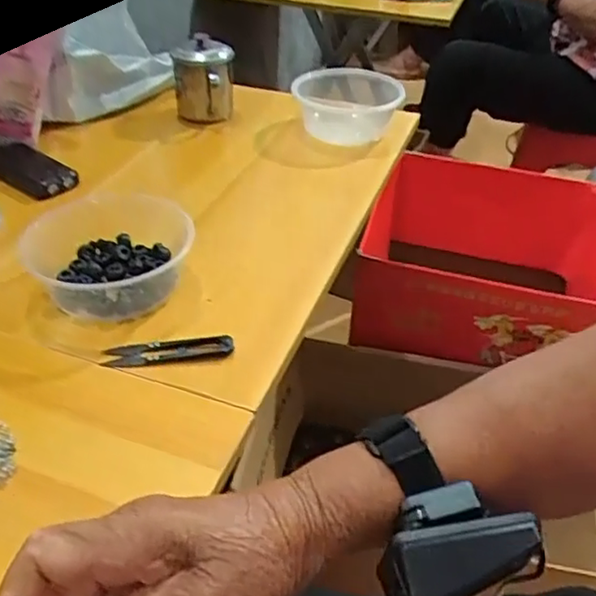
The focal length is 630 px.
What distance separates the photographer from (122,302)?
0.529m

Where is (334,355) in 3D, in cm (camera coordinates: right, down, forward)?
(5.3, 8.2, 90.0)

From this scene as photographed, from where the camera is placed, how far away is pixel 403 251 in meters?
1.199

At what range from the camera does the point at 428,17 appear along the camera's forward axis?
1.303 meters

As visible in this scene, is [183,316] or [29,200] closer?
[183,316]

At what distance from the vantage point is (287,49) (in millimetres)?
1791

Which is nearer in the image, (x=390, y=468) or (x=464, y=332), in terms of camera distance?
(x=390, y=468)

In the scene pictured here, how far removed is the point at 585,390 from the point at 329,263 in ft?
1.958

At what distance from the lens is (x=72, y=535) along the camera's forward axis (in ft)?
0.865

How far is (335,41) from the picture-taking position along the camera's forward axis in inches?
67.80

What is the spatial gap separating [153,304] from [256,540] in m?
0.313

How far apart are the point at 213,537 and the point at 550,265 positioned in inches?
40.89

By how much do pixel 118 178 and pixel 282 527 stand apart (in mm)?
646

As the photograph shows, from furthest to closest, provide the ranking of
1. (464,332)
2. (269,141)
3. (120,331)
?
1. (464,332)
2. (269,141)
3. (120,331)

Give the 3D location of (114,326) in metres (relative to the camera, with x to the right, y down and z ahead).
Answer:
(-0.152, 0.024, 0.520)

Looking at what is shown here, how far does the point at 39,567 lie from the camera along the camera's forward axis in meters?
0.262

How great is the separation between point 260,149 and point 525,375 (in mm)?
531

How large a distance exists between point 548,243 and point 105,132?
2.547 ft

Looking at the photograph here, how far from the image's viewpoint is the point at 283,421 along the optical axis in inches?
36.73

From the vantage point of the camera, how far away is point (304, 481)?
11.68 inches

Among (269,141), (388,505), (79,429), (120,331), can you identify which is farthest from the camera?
(269,141)

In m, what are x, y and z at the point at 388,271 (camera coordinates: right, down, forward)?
(0.124, -0.036, 0.857)

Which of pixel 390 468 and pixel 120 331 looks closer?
pixel 390 468
